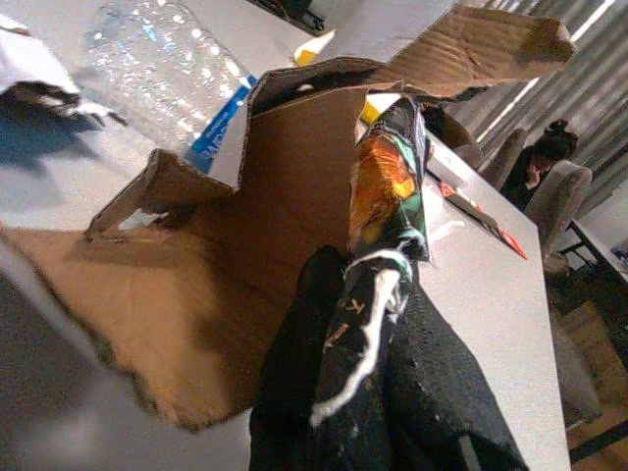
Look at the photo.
The dark snack wrapper @ x=387, y=186 sits 7.0 centimeters from the camera.
The spot at x=230, y=74 appears at a camera distance of 19.7 centimeters.
Between the spot at x=61, y=164 and the spot at x=176, y=108, the nearer to the camera turns out to be the spot at x=61, y=164.
